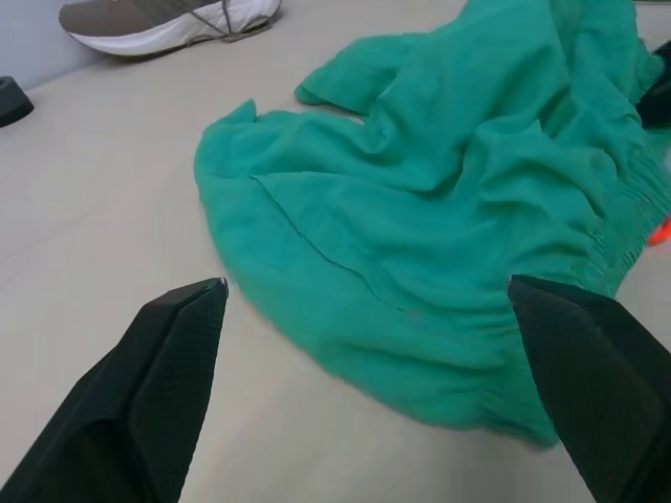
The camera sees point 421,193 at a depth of 22.8 centimetres.
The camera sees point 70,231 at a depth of 29.0 centimetres.
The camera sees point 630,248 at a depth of 18.6 centimetres.
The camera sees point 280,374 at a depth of 17.6 centimetres.
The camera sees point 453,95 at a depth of 22.7 centimetres.
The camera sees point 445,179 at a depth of 23.0 centimetres.
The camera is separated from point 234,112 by 31.9 centimetres.
